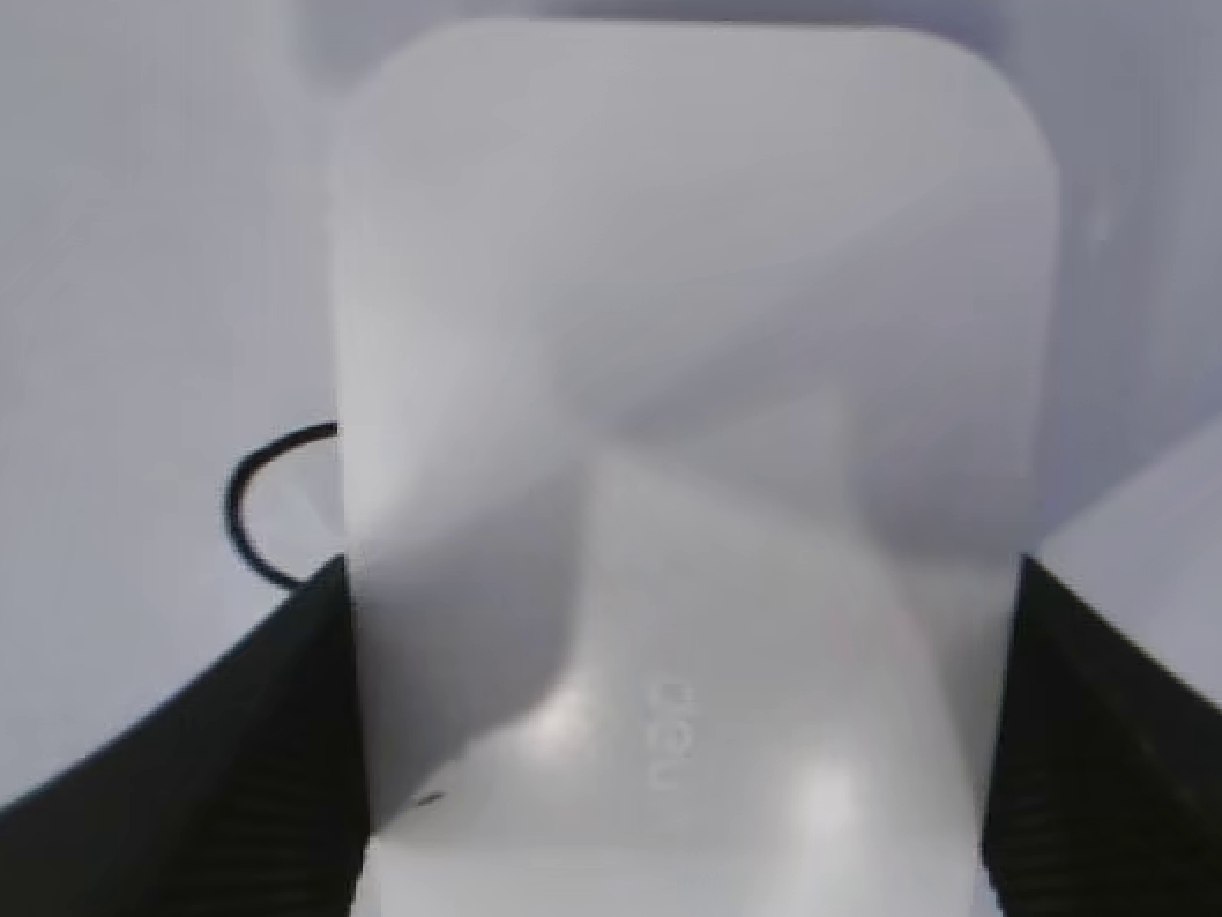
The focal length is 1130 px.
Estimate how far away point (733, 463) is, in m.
0.101
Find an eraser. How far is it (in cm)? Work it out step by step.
Location: (689, 472)
Edge pixels: (345, 500), (1024, 500)
Apparent size = 1024 - 345 = 679 px
Actual size ≈ 6.2 cm
Distance = focal length · actual size / apparent size = 1130 · 6.2 / 679 = 10.3 cm
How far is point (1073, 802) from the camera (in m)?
0.090
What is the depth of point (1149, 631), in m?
0.145
